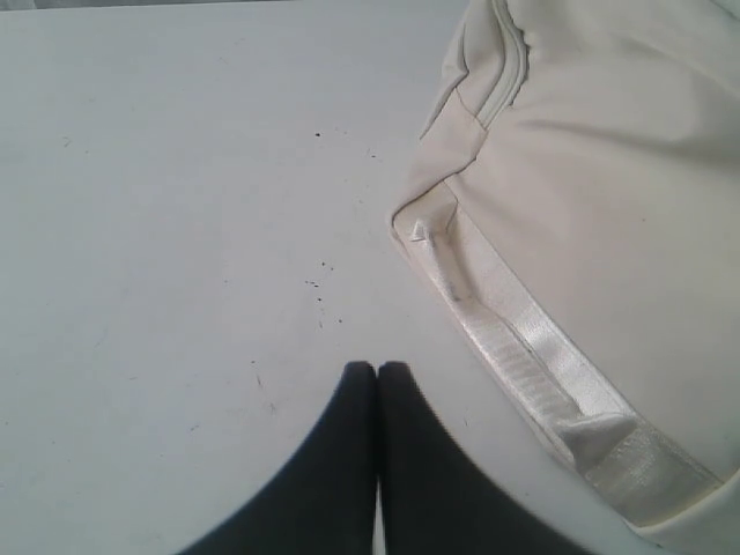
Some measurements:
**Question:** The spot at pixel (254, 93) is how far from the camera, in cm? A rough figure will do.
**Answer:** 49 centimeters

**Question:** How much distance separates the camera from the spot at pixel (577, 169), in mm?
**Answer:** 258 millimeters

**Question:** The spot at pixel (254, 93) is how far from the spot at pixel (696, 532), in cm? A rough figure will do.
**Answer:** 43 centimeters

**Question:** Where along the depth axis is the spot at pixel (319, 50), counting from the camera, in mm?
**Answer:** 555 millimeters

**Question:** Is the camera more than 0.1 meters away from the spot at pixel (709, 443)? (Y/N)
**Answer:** Y

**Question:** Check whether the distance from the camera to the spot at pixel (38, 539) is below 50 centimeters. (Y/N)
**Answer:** Y

